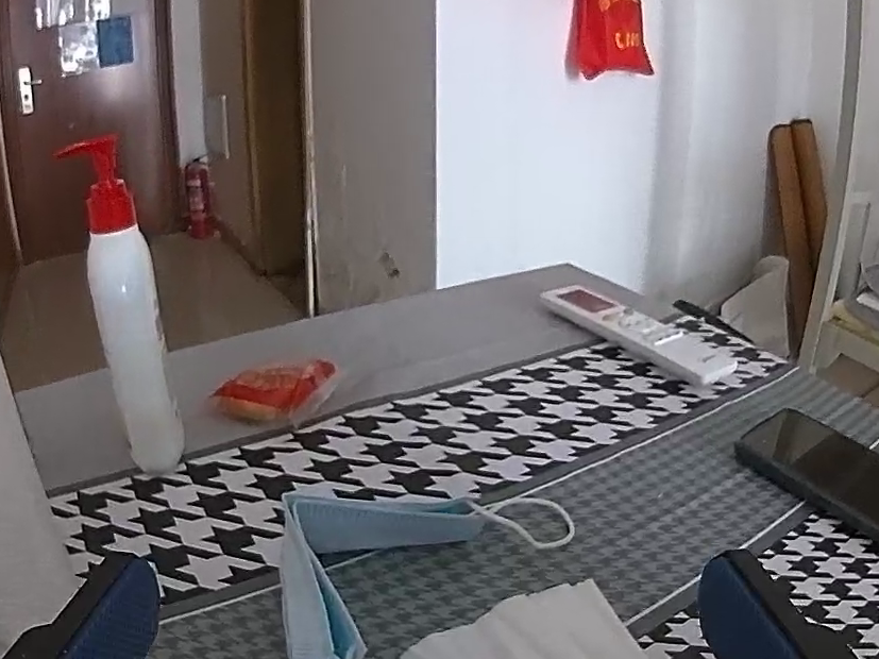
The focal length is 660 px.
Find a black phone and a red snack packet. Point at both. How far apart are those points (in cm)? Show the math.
Black phone: pixel (852, 485), depth ≈ 32.9 cm
Red snack packet: pixel (274, 389), depth ≈ 42.1 cm
Difference in the image plane ≈ 36.0 cm
Depth difference = 42.1 - 32.9 = 9.2 cm
Total distance = √(difference in the image plane² + depth difference²) = √(36.0² + 9.2²) = 37.2 cm
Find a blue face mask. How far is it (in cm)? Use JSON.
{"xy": [302, 587], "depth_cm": 26.0}
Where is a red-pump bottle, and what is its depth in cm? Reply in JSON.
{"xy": [131, 316], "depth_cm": 33.1}
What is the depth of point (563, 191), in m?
1.614
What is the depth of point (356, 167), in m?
1.787
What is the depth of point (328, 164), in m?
1.956
